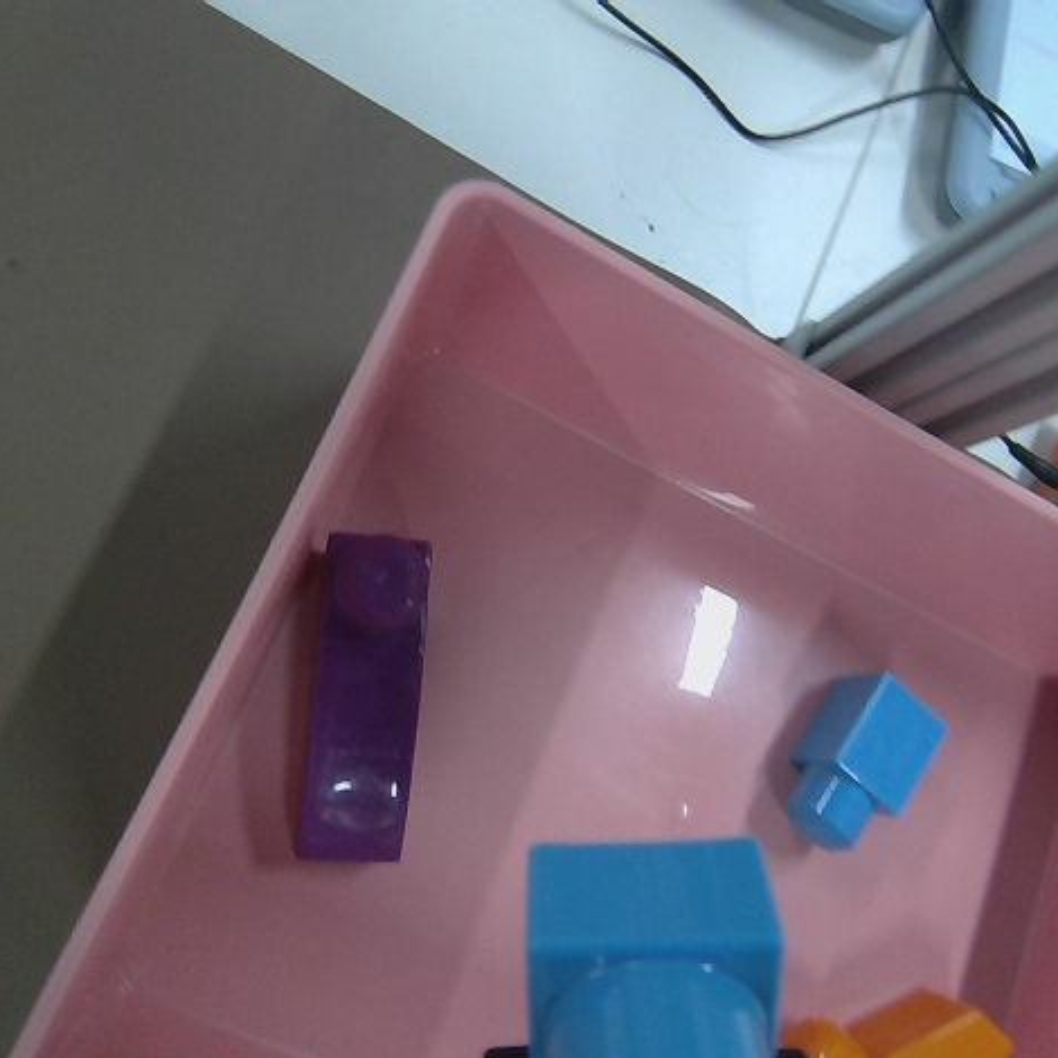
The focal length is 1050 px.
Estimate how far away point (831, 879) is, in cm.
38.3
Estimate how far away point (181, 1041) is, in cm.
30.4
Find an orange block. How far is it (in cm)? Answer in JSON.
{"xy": [928, 1036], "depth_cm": 34.9}
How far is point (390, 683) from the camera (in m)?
0.314
